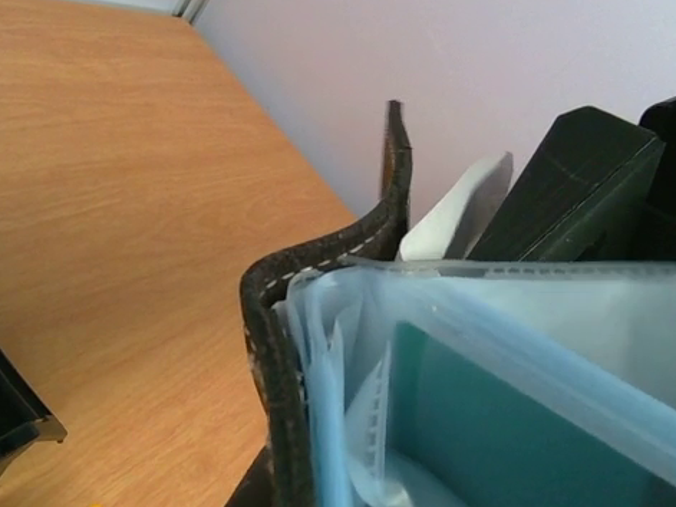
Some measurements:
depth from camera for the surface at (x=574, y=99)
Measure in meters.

~0.698 m

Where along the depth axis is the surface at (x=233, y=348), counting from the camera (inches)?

~20.1 in

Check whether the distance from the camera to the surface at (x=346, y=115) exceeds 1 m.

no

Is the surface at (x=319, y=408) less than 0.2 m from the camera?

yes

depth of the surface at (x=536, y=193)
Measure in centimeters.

~10.9 cm

